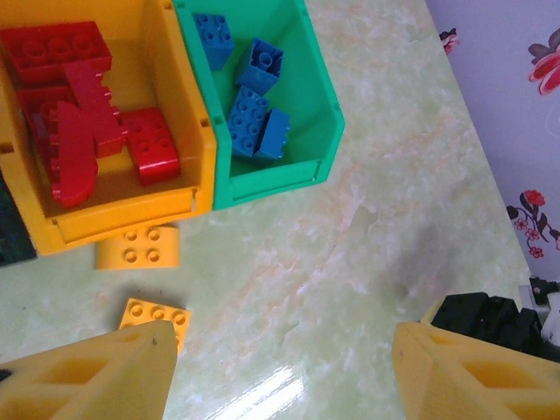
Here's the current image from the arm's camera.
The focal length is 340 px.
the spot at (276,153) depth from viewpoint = 31.4 cm
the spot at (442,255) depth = 44.6 cm
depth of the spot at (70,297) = 24.9 cm
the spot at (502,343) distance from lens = 29.1 cm
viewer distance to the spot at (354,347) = 35.7 cm
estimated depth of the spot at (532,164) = 52.3 cm
